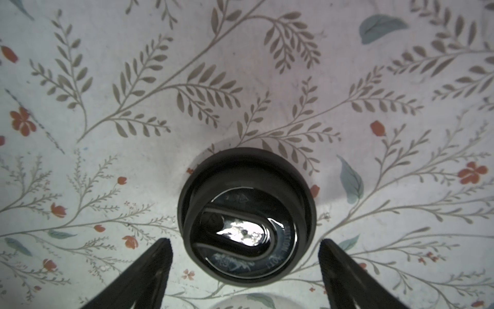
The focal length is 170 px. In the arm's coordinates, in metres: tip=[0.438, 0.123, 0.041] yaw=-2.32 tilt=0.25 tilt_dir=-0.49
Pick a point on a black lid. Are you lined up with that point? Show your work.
Black lid: pixel (247, 214)
Where the gripper would land: (247, 234)
Gap right in the image ≈ 0.001 m
Gap up in the image ≈ 0.016 m
Image right, in the arm's axes = (cos(yaw), sin(yaw)) = (cos(-2.32), sin(-2.32)) = (-0.681, -0.732)
Image up, in the arm's axes = (-sin(yaw), cos(yaw)) = (0.732, -0.681)
Move = gap right · image right + gap up · image up = 0.001 · (-0.681, -0.732) + 0.016 · (0.732, -0.681) = (0.011, -0.012) m
New position = tip + move = (0.438, 0.123) + (0.011, -0.012) = (0.449, 0.111) m
Length of the move = √(0.011² + (-0.012)²) = 0.016 m
Lined up (within 0.02 m)? 0.016 < 0.02, so yes
